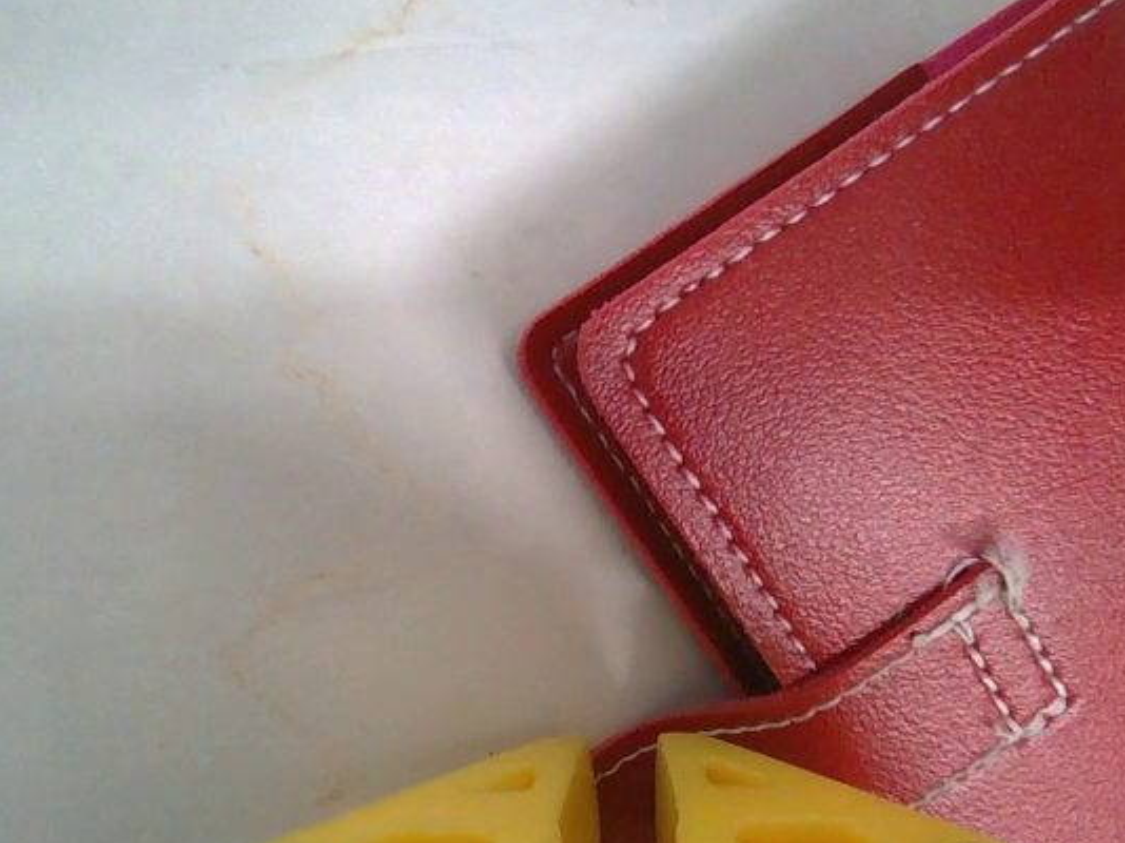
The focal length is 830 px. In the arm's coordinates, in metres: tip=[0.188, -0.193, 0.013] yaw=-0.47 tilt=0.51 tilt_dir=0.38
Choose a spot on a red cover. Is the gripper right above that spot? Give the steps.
Red cover: pixel (961, 348)
Going straight down, the gripper lands at: (617, 772)
Error right in the picture ≈ 0.027 m
Error up in the picture ≈ 0.046 m
Picture right, in the arm's axes = (cos(yaw), sin(yaw)) = (cos(-0.47), sin(-0.47)) = (0.892, -0.453)
Picture up, in the arm's axes = (-sin(yaw), cos(yaw)) = (0.453, 0.892)
Move = error right × picture right + error up × picture up = 0.027 × (0.892, -0.453) + 0.046 × (0.453, 0.892) = (0.045, 0.029) m
Goal = tip + move = (0.188, -0.193) + (0.045, 0.029) = (0.233, -0.164) m
Length of the move = √(0.045² + 0.029²) = 0.054 m
Lined up (within 0.02 m)? 0.054 ≥ 0.02, so no
